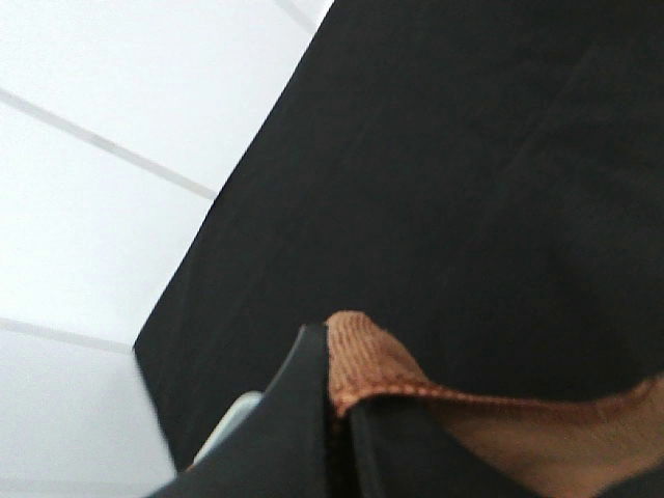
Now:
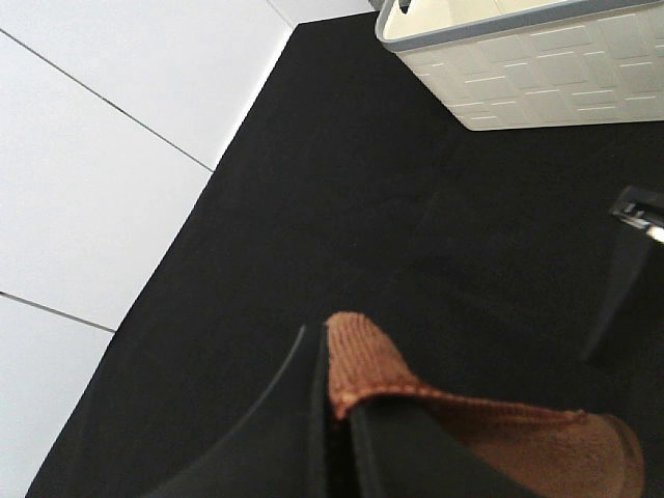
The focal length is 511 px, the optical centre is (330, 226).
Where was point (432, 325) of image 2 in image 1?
[568, 203]
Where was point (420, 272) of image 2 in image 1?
[559, 144]
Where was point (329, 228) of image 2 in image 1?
[446, 95]
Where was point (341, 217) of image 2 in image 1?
[462, 82]
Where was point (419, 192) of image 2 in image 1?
[566, 51]
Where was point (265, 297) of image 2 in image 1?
[368, 168]
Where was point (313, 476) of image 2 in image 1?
on the gripper
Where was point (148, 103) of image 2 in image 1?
out of view
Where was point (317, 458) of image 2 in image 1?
on the gripper
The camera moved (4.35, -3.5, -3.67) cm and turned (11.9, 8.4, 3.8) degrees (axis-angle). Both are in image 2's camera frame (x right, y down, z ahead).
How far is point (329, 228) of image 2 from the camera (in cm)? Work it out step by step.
Same point in image 1: (446, 95)
Lens distortion: small
Corrected for the turn = (446, 95) rotated by (-11.9, -8.4, -3.8) degrees = (362, 201)
Shift in x = 362 - 329 = 33 px
Pixels from centre = 362 - 330 = 32 px
Depth = (focal length * move right - pixels from centre * move ahead) / shift = (511 * 4.35 - 32 * (-3.67)) / 33 = (2222.85 - (-117.44)) / 33 = 2340.29 / 33 = 70.9 cm
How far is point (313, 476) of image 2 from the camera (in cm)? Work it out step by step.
Same point in image 1: it moves with the camera, so can't triangulate
Depth by eye ≈ 6.3 cm
